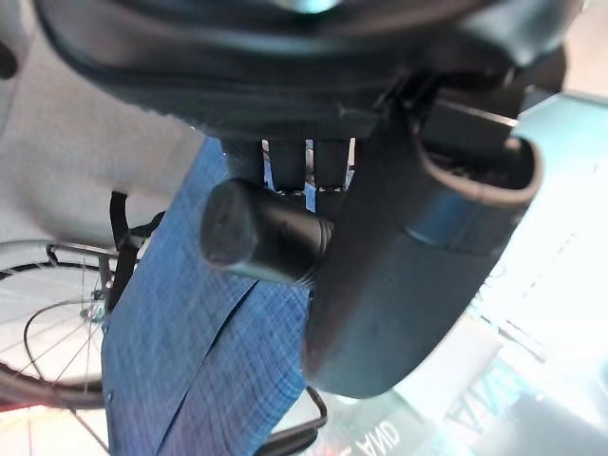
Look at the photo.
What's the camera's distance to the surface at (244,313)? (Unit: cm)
25.2
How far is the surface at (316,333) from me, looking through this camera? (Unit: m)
0.066
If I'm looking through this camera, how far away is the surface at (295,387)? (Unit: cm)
20.2
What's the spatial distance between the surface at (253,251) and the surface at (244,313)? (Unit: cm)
19.6
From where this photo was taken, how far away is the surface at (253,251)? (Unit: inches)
2.9
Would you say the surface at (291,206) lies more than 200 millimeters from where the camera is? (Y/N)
N
